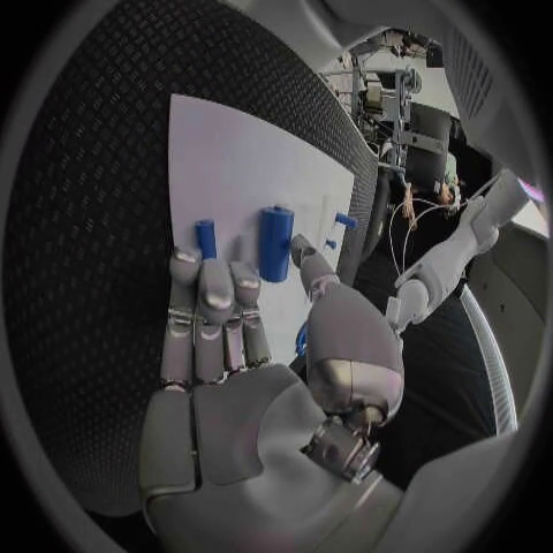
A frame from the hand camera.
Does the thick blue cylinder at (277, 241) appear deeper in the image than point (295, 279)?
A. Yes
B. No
B

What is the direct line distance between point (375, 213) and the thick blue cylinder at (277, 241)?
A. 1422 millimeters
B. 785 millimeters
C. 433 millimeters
A

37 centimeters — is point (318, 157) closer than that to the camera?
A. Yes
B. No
A

